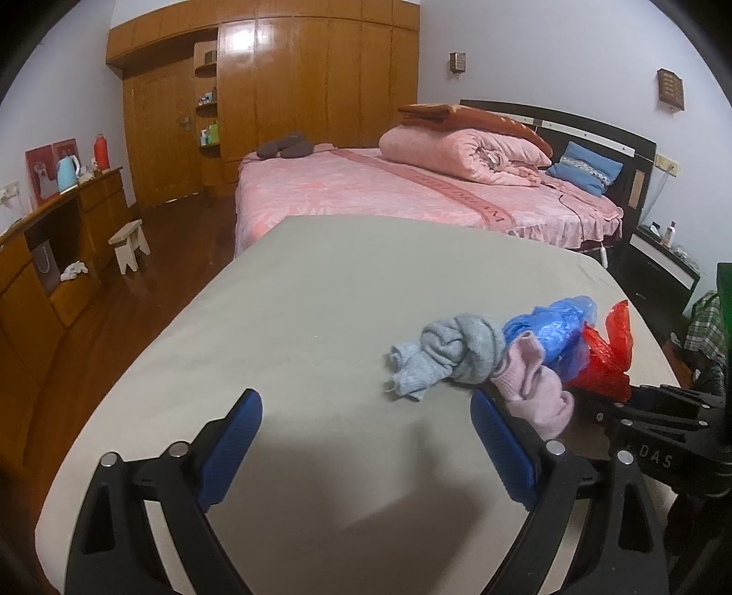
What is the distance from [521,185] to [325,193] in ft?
3.000

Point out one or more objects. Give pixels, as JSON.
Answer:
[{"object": "wood floor", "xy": [115, 311]}]

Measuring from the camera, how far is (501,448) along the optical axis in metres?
0.078

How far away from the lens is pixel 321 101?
234.6cm

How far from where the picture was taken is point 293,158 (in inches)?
54.26

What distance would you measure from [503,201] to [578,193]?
0.818m

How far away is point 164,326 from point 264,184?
0.750 meters

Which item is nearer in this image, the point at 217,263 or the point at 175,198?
the point at 217,263

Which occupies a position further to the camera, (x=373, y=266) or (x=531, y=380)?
(x=373, y=266)

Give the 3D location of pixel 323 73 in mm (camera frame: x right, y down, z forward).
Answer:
(-449, -2508, 2132)

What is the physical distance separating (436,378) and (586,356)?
10.6cm

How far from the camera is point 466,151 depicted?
2.903 feet

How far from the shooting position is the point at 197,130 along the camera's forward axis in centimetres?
214.8

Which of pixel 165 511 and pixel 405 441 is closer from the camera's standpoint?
pixel 165 511

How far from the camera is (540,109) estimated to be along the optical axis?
1.391 meters

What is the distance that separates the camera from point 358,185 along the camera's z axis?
823 mm

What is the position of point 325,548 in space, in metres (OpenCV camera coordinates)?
(-0.019, 0.114, 0.098)

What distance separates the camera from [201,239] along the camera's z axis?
1705 mm
